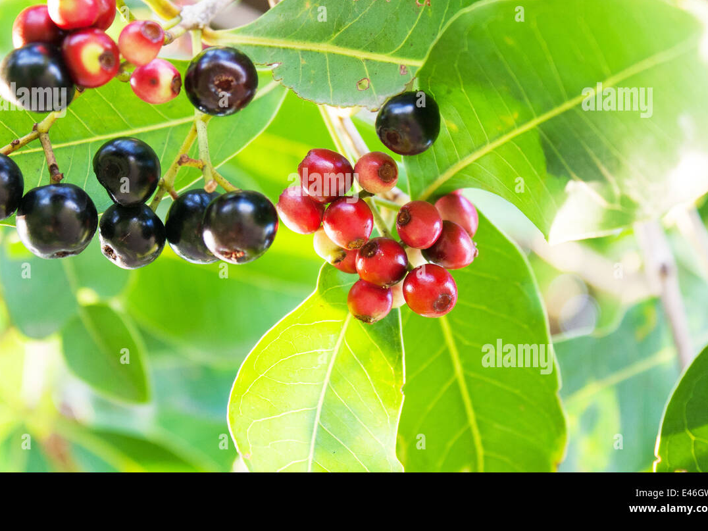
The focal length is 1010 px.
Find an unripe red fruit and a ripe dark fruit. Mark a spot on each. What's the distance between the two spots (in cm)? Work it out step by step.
Unripe red fruit: pixel (91, 57), depth ≈ 11.9 cm
Ripe dark fruit: pixel (56, 220), depth ≈ 12.4 cm
Difference across the image ≈ 2.0 cm
Depth difference = 12.4 − 11.9 = 0.5 cm
Straight-line distance = √(difference across the image² + depth difference²) = √(2.0² + 0.5²) = 2.1 cm
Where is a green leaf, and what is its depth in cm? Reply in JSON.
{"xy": [385, 18], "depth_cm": 13.2}
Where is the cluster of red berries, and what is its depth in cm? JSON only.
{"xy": [380, 254], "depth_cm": 13.2}
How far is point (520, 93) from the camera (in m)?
0.121
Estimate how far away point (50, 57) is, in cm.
11.8
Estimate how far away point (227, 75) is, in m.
0.125
